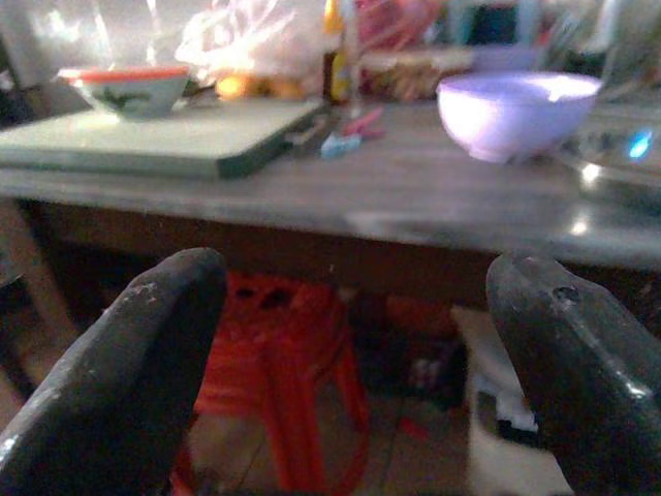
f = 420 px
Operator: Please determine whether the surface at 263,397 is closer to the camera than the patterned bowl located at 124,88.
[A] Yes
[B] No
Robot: [B] No
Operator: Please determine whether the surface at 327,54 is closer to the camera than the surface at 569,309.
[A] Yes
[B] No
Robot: [B] No
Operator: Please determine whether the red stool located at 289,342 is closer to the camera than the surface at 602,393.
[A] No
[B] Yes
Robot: [A] No
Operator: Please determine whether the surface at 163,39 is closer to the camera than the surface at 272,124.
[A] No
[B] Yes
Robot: [A] No
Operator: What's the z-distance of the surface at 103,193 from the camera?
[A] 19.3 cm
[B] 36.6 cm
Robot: [B] 36.6 cm
